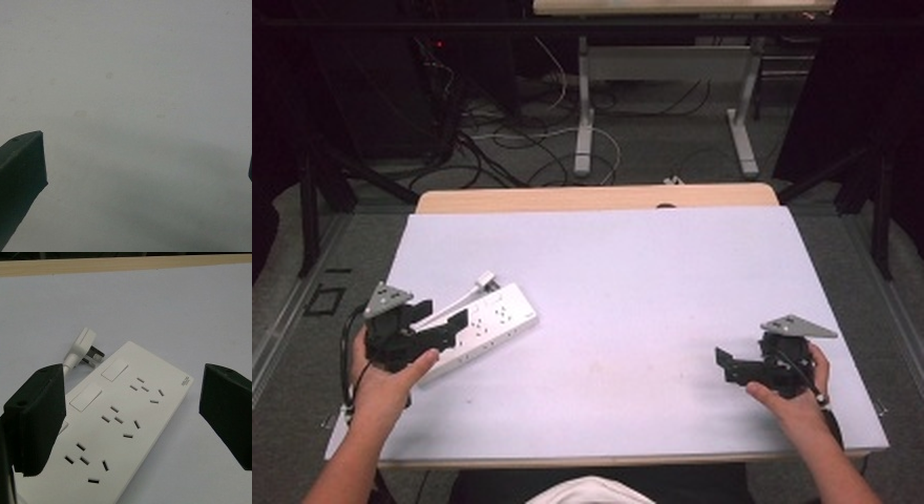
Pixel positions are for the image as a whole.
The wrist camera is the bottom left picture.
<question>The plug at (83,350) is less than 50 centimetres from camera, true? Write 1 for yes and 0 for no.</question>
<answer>1</answer>
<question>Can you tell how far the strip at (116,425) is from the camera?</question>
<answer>18.7 centimetres.</answer>
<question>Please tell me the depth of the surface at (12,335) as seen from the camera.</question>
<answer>26.5 centimetres.</answer>
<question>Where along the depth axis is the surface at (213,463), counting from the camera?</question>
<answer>20.9 centimetres.</answer>
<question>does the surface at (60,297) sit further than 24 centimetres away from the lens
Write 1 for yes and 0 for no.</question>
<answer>1</answer>
